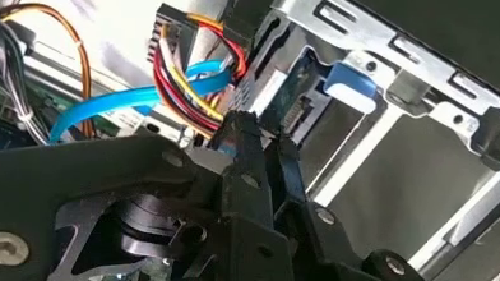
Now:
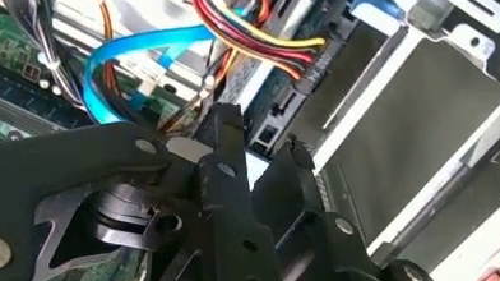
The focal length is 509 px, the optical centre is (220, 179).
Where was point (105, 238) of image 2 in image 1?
moved
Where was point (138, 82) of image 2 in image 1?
[117, 129]
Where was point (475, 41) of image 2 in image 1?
[458, 118]
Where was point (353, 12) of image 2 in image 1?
[326, 90]
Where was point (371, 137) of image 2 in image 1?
[359, 183]
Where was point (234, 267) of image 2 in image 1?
on the gripper
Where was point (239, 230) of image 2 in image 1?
on the gripper
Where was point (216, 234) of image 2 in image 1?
on the gripper
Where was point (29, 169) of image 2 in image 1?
on the gripper
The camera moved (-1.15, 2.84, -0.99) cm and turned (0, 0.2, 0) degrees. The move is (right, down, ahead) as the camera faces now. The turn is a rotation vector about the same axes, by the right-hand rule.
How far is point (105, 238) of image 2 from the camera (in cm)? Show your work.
In image 1: it moved, so can't triangulate
Depth ≈ 10.4 cm
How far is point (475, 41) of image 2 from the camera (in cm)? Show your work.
In image 1: (458, 118)
Lens distortion: small
With the camera's turn undone = (458, 118) rotated by (0, -0.2, 0) degrees = (456, 118)
Parallax in y = 118 - 41 = 77 px
Pixels from centre = 118 - 179 = -61 px
Depth = (focal length · move down - pixels from centre · move ahead) / parallax = (509 · 2.84 - (-61) · (-0.99)) / 77 = (1445.56 - 60.39) / 77 = 1385.17 / 77 = 18.0 cm
